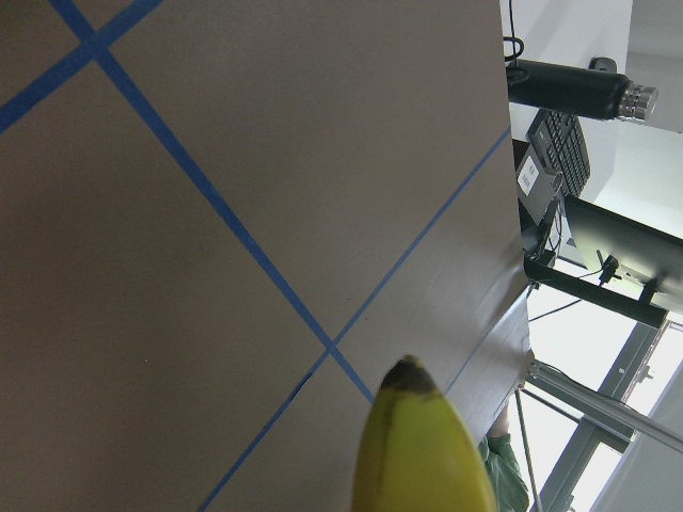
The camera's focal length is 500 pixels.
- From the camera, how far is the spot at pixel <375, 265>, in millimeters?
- Looks like 578 mm.
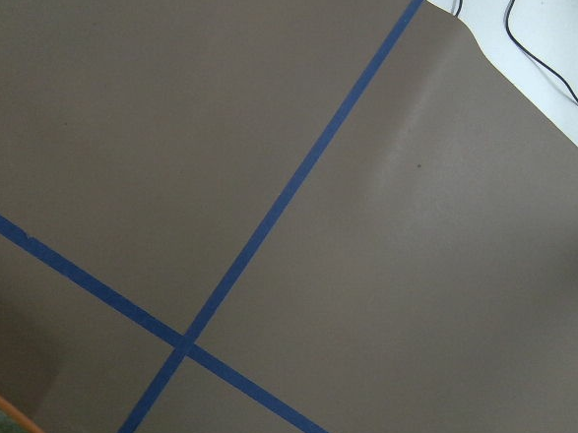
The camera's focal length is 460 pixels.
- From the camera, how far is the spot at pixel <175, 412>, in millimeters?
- Looks like 331 mm.
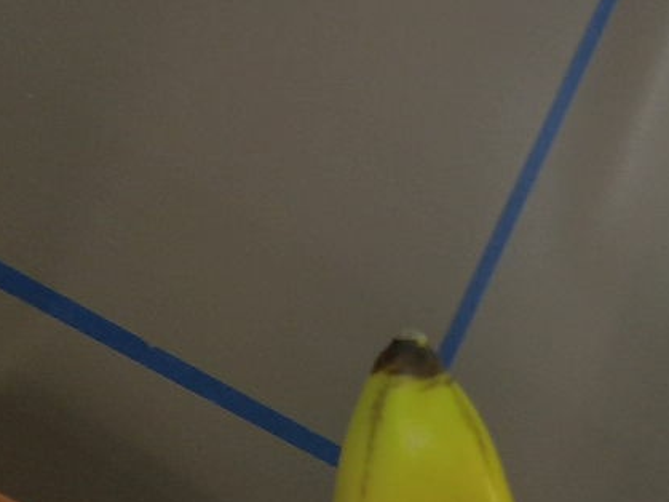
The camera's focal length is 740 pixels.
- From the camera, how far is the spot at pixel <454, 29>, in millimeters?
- Looks like 415 mm.
